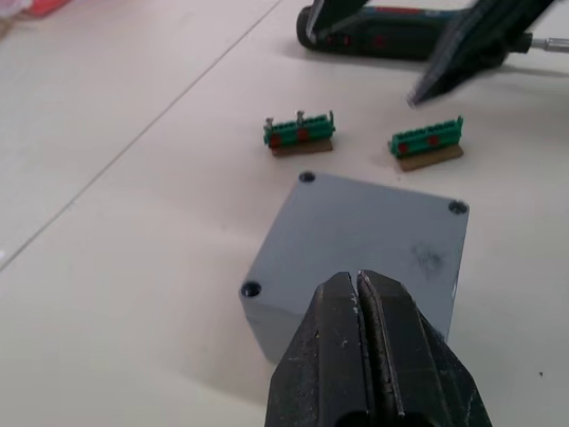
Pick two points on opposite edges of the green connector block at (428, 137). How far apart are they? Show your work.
Physical span ≈ 4.8 cm
Edges: (390, 148), (461, 129)
Apparent span = √((461 - 390)² + (148 - 129)²) = 73 px
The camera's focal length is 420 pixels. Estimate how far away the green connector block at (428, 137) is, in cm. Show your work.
Depth = focal length × physical span / apparent span = 420 × 4.8 / 73 = 27.6 cm
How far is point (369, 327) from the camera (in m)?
0.07
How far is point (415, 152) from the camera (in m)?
0.27
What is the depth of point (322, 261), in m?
0.16
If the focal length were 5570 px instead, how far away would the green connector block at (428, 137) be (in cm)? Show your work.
Depth = focal length × physical span / apparent span = 5570 × 4.8 / 73 = 366.2 cm
